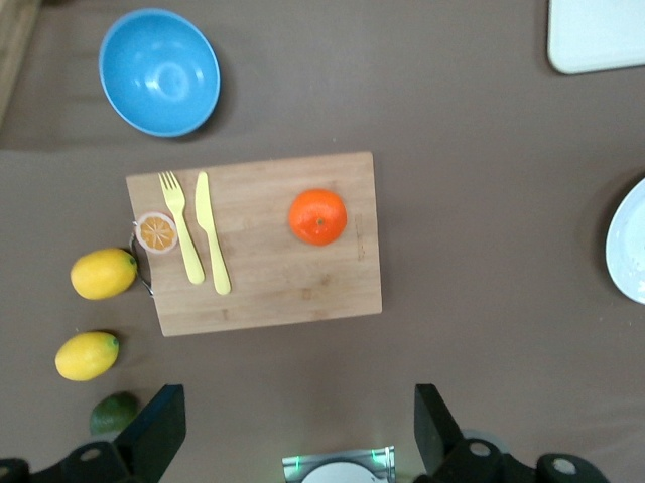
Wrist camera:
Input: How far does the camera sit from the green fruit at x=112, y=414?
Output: 57.3 centimeters.
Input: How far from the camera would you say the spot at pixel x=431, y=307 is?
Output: 60.4 centimeters.
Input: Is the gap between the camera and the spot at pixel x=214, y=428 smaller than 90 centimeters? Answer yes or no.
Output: Yes.
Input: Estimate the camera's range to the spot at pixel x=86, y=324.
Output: 57.7 centimeters.
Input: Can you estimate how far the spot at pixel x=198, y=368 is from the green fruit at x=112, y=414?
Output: 13.4 centimeters.
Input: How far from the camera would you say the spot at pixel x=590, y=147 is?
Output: 55.2 centimeters.
